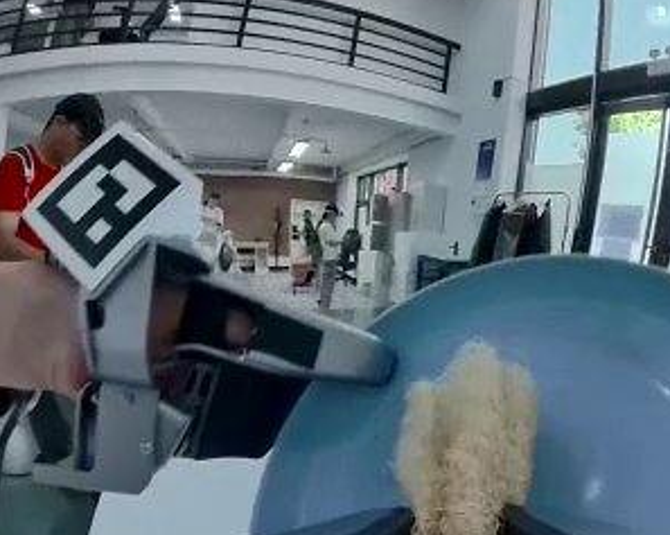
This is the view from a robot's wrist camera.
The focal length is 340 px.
Prompt: Estimate the distance from the camera to the point at 283,459.
Response: ~0.17 meters.

Prompt: Which has the lower depth value, the point at 583,244 or the point at 386,256?
Response: The point at 583,244.

Prompt: Tell me if the point at 422,134 is nearer to the camera than 2.3 meters. (yes/no)
Response: No.

Prompt: Find the distance between the point at 578,129 and the camera.
Response: ~2.65 meters.

Prompt: Along the viewing direction, how far away is the point at 497,188?
Response: ~3.36 meters.

Prompt: Range to the point at 459,91?
Response: ~4.13 meters.

Prompt: Estimate the real-world distance between the point at 459,91 and the point at 283,459.
Response: ~4.89 meters.

Prompt: Estimate the distance that separates the point at 497,188 and the point at 386,256.
Response: ~1.98 meters.

